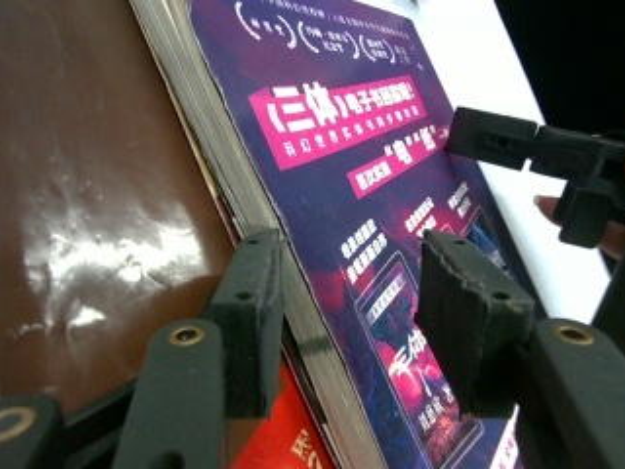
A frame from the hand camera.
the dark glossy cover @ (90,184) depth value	9.9 centimeters
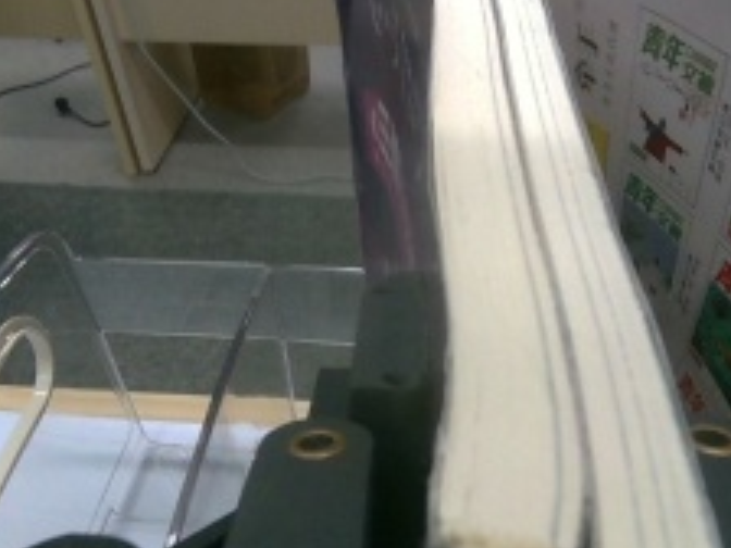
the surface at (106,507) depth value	33.9 centimeters
